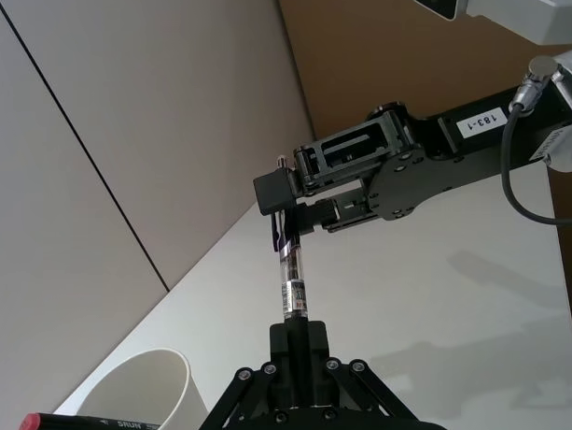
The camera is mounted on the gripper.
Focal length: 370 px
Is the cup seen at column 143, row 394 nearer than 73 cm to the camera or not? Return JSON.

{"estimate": true}

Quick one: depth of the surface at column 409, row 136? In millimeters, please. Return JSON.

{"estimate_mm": 154}

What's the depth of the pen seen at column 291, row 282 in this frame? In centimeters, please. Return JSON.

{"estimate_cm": 17.8}

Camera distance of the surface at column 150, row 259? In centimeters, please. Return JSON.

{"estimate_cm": 54.9}

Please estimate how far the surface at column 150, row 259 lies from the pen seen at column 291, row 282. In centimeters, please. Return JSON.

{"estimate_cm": 42.5}

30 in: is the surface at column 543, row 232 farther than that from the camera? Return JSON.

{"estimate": false}

